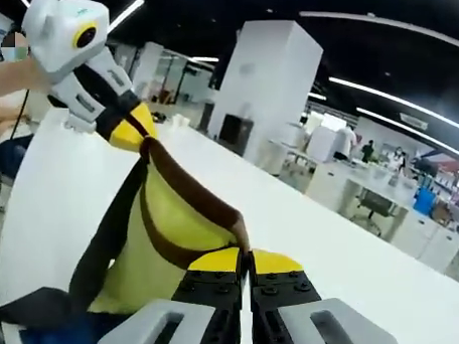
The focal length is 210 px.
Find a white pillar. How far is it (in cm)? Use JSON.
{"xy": [268, 80], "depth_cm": 284.0}
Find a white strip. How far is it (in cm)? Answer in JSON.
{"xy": [418, 133], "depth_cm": 468.5}
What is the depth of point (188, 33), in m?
4.504
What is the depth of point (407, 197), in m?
1.755
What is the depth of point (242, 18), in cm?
320.7
